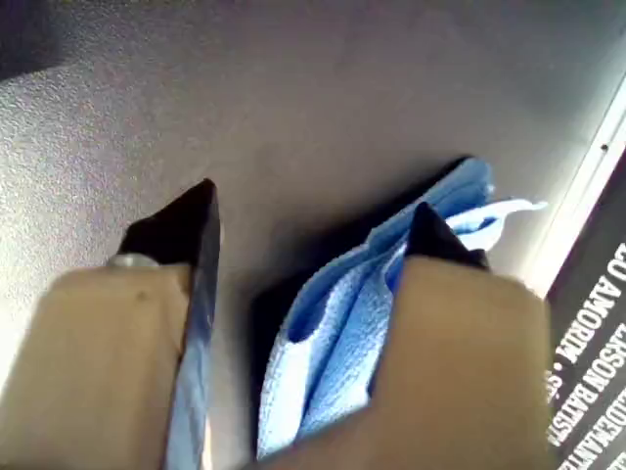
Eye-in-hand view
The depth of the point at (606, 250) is 22.8 in.
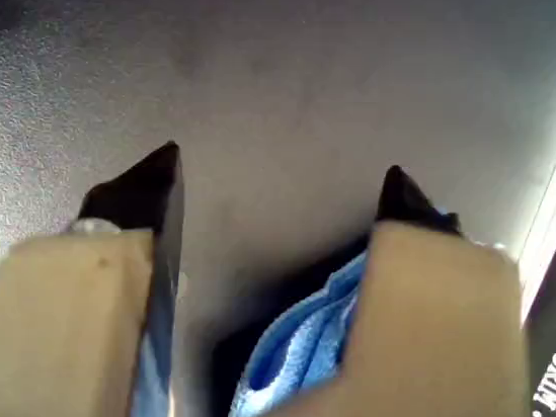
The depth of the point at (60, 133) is 4.0 in.
